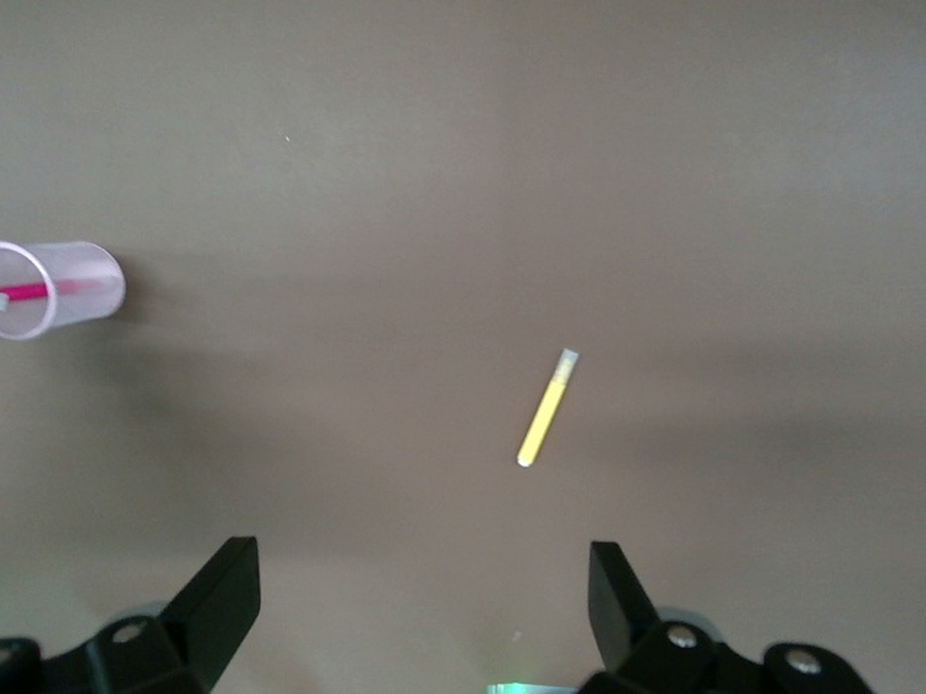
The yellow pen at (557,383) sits 42 centimeters from the gripper's fingertips.
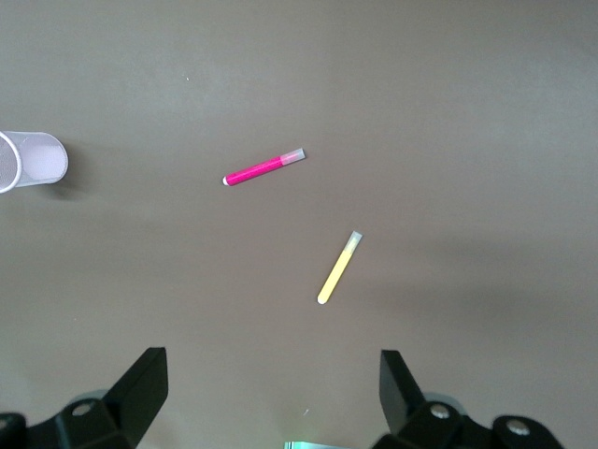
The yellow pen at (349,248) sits 43 centimeters from the gripper's fingertips.
